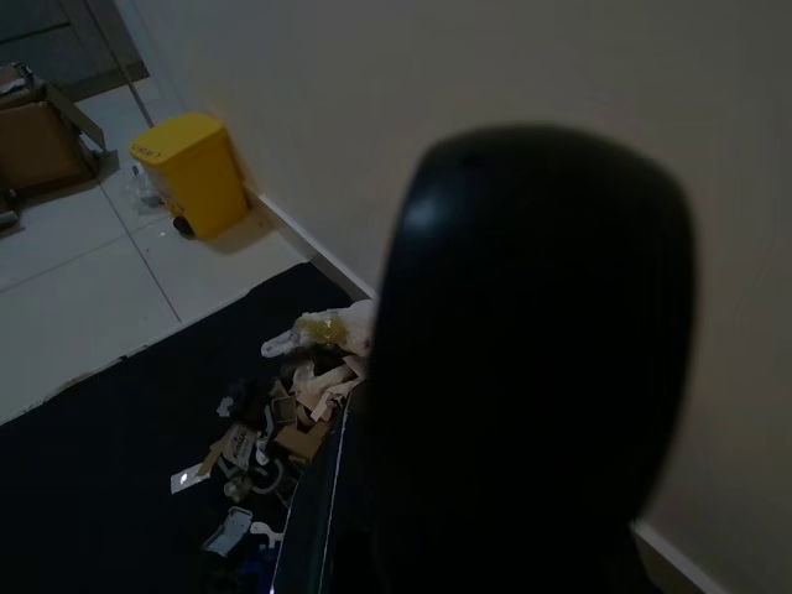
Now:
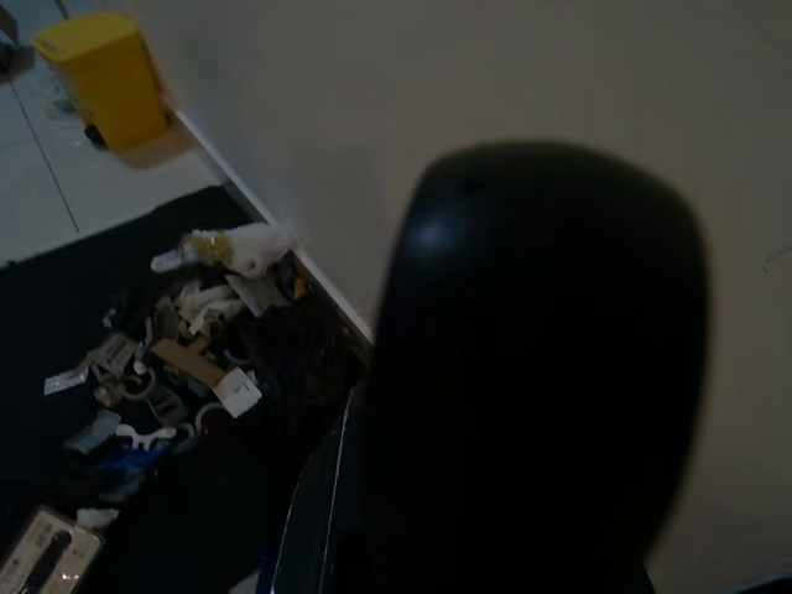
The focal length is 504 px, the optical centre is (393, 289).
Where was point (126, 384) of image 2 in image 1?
[252, 477]
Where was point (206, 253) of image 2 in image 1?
[322, 336]
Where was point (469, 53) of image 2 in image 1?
[692, 129]
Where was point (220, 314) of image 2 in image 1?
[342, 398]
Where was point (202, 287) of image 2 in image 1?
[317, 370]
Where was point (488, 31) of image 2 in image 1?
[724, 106]
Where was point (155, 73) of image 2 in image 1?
[237, 162]
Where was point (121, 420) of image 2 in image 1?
[253, 516]
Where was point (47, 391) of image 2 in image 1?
[174, 489]
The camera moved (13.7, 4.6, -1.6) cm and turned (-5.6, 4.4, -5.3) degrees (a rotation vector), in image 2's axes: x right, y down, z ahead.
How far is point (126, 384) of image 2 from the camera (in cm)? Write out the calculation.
Match in image 1: (252, 477)
Lens distortion: small
Without the rotation = (252, 477) rotated by (5.6, -4.4, 5.3) degrees = (200, 411)
Shift in x = 200 - 126 = 74 px
Pixels from centre = 200 - 393 = -193 px
Depth = (focal length · move right - pixels from centre · move ahead) / shift = (504 · 13.7 - (-193) · (-1.6)) / 74 = (6904.8 - 308.8) / 74 = 6596 / 74 = 89.1 cm
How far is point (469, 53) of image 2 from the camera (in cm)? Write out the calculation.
Match in image 1: (692, 129)
Lens distortion: small
Without the rotation = (692, 129) rotated by (5.6, -4.4, 5.3) degrees = (666, 108)
Shift in x = 666 - 469 = 197 px
Pixels from centre = 666 - 393 = 273 px
Depth = (focal length · move right - pixels from centre · move ahead) / shift = (504 · 13.7 - 273 · (-1.6)) / 197 = (6904.8 - (-436.8)) / 197 = 7341.6 / 197 = 37.3 cm
